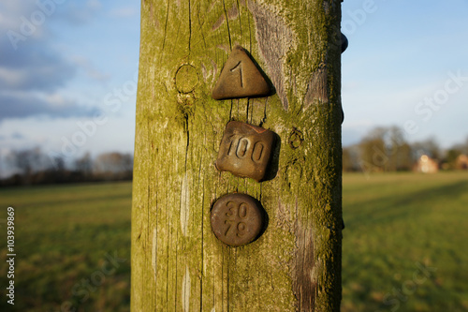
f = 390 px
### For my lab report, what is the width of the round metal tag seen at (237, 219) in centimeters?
3.4 centimeters

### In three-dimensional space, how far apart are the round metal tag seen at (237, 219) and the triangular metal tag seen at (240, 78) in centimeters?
9.1 centimeters

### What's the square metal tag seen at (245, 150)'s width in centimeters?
3.4 centimeters

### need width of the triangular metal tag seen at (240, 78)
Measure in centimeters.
3.3 centimeters

